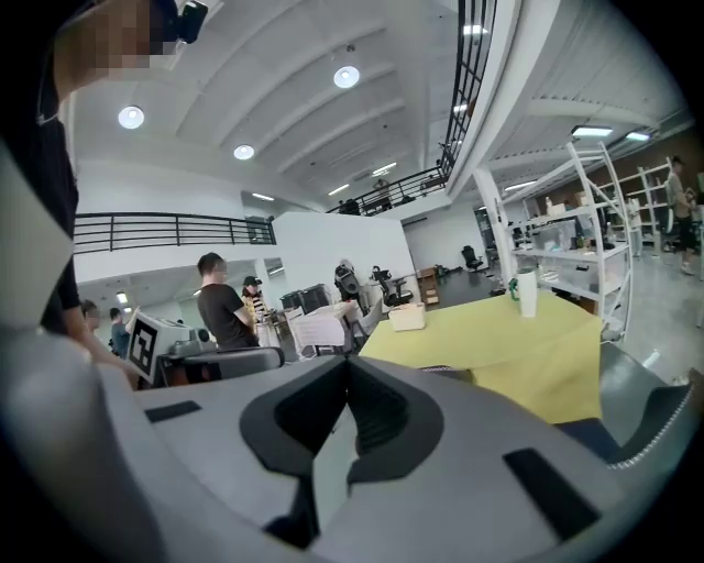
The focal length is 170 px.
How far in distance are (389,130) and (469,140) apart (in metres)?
5.11

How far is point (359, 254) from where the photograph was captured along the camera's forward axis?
4.42 m

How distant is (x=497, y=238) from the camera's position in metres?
2.46

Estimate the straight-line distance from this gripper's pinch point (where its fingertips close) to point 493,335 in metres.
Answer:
0.86

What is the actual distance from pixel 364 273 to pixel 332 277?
0.99 meters

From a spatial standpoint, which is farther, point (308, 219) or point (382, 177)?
point (382, 177)

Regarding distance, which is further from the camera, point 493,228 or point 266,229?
point 266,229

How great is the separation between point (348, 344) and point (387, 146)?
832.6cm

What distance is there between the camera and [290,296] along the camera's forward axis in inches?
189.12

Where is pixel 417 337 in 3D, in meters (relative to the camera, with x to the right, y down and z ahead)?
(0.391, 0.359, 0.866)

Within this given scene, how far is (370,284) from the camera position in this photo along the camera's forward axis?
4065 mm

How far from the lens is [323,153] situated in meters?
6.10

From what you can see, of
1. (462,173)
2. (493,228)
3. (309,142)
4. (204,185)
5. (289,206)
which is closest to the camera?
(493,228)

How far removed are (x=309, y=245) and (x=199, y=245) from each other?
118.87 inches

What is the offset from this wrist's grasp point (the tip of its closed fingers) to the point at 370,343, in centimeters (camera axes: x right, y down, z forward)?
(14.2, 38.2, 87.5)

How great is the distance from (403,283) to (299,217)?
3.82m

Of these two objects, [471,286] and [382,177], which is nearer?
[471,286]

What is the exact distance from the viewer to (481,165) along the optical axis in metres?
2.20

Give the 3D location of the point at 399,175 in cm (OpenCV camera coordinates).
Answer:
(273.8, -525.7, 786.2)

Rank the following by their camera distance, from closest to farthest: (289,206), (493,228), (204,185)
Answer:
(493,228)
(204,185)
(289,206)

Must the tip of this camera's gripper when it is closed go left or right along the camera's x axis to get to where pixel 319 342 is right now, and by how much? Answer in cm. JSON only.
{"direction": "left", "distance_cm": 36.3}

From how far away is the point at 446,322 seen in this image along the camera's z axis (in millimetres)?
908

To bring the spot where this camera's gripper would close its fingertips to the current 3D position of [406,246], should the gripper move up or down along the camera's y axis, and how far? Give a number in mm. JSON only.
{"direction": "up", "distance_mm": 736}

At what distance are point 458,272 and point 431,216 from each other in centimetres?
242.1

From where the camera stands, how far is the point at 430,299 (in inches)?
132.50

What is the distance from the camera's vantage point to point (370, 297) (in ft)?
14.00

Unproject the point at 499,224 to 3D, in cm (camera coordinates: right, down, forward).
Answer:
(272.5, -88.4, 229.9)
